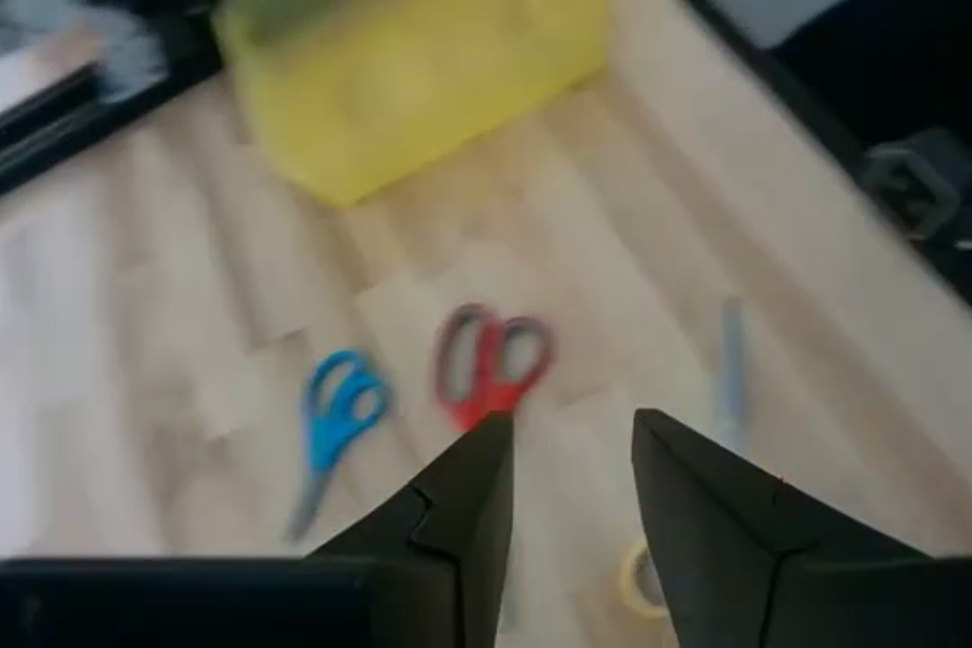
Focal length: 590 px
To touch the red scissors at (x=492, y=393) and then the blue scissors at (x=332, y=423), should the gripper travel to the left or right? left
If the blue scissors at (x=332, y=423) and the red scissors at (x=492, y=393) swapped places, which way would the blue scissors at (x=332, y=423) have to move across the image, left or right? right
